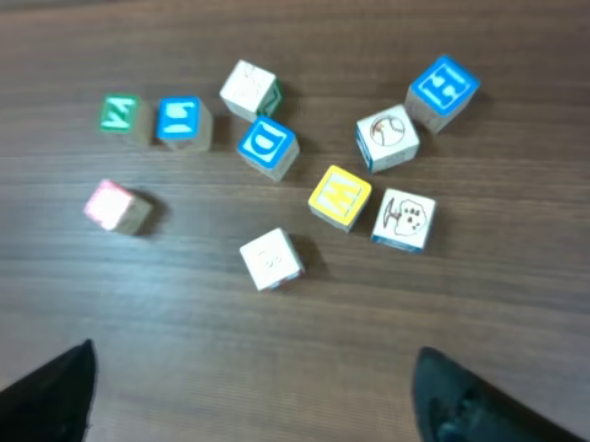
Operator: i need the depth for point <166, 146>
A) 8 in
B) 20 in
C) 32 in
D) 12 in
Robot: D)
Operator: i need the depth for point <342, 246>
A) 6 in
B) 11 in
Robot: B)
Operator: i need the depth for point <552, 75>
A) 11 in
B) 18 in
C) 29 in
Robot: A)
Operator: i need the depth for point <424, 91>
A) 6 in
B) 10 in
Robot: B)
